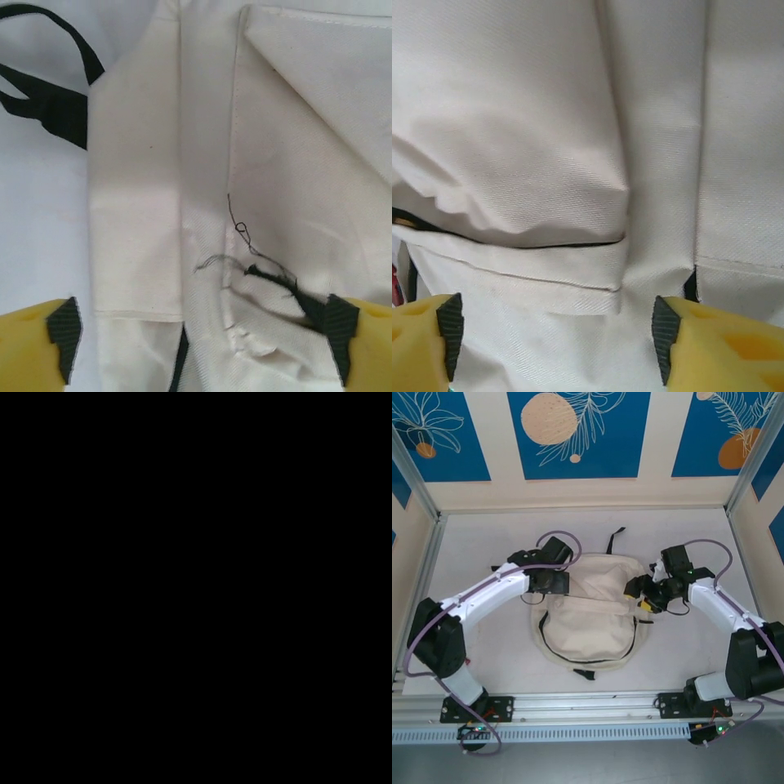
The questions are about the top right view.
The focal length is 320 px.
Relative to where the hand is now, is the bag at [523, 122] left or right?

left

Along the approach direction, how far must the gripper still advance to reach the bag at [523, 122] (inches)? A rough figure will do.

2

